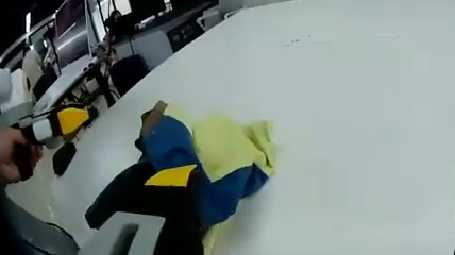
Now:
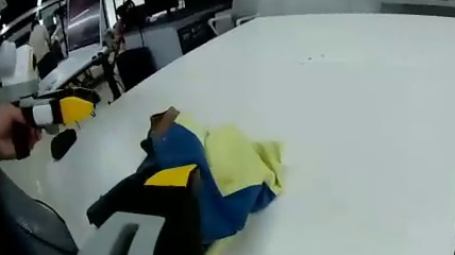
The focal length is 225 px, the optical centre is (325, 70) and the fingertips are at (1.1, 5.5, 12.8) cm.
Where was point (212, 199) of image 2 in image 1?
[203, 187]
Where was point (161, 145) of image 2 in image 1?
[150, 138]
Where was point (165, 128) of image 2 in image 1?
[154, 121]
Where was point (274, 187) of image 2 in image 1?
[265, 168]
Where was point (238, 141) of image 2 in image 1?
[227, 127]
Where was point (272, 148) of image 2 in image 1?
[261, 128]
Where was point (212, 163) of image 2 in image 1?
[200, 149]
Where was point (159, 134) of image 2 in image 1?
[148, 128]
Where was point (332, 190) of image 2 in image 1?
[324, 166]
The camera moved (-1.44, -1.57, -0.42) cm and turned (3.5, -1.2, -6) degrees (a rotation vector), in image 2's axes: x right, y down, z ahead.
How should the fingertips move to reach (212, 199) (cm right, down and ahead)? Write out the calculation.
Match in image 1: (203, 187)
Lens distortion: too large to triangulate
Depth by eye ~ 13.7 cm
Right of the camera ~ -8.8 cm
Down from the camera ~ 10.0 cm
From the fingertips = (right, down, depth) - fingertips = (-8.8, 10.0, 13.7) - (1.1, 5.5, 12.8) = (-9.9, 4.5, 0.9) cm
If I closed now, would that point be between the fingertips? no
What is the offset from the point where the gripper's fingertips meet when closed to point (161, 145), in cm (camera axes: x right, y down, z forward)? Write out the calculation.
Match in image 1: (150, 138)
Lens distortion: too large to triangulate
Depth by eye ~ 17.0 cm
Right of the camera ~ -16.3 cm
Down from the camera ~ 7.4 cm
From the fingertips = (right, down, depth) - fingertips = (-16.3, 7.4, 17.0) - (1.1, 5.5, 12.8) = (-17.4, 1.9, 4.2) cm
If I closed now, would that point be between the fingertips? no
